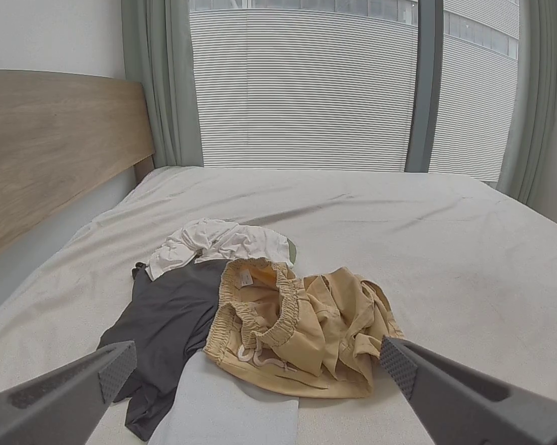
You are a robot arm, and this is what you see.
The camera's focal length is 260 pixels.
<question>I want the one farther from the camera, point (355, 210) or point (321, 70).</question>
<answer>Point (321, 70).</answer>
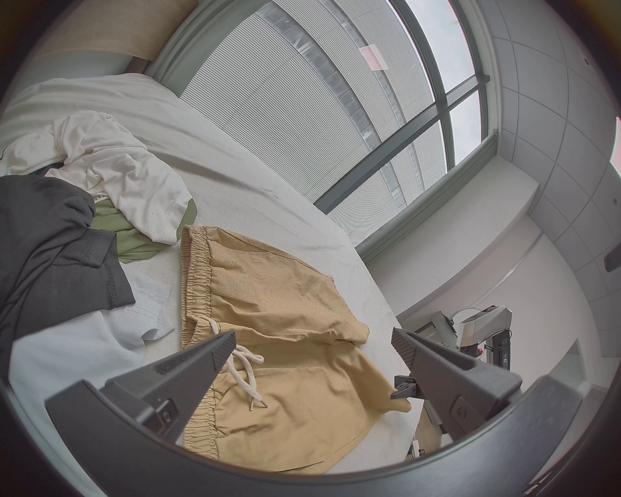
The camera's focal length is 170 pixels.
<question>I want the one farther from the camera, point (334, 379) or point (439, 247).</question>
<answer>Point (439, 247).</answer>
